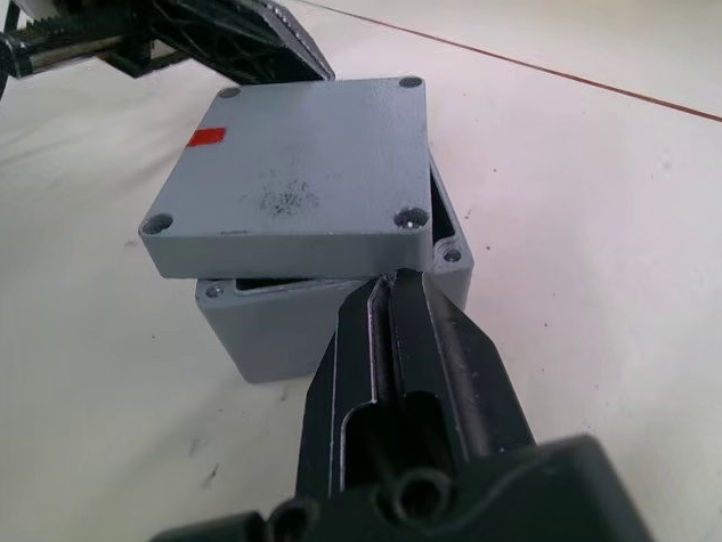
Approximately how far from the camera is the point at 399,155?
0.12 meters

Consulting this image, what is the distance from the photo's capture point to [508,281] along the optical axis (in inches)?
6.19

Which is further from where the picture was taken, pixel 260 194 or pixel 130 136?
pixel 130 136

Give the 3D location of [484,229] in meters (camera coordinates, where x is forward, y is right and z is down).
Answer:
(0.173, 0.048, -0.016)

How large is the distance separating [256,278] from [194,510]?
7.0 cm

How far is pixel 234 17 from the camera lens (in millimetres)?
146

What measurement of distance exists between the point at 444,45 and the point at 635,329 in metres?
0.22

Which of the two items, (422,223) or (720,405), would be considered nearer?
(422,223)

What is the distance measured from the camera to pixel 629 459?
0.12m

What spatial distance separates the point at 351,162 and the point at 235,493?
9.8 cm

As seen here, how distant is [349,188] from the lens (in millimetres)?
108

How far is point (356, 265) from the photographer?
10.5 centimetres

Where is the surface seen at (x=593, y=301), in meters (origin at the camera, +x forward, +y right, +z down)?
(0.159, 0.083, 0.011)

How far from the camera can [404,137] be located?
0.12 meters

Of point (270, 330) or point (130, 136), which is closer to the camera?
point (270, 330)

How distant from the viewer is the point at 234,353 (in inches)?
5.00

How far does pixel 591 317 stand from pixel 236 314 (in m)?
0.12
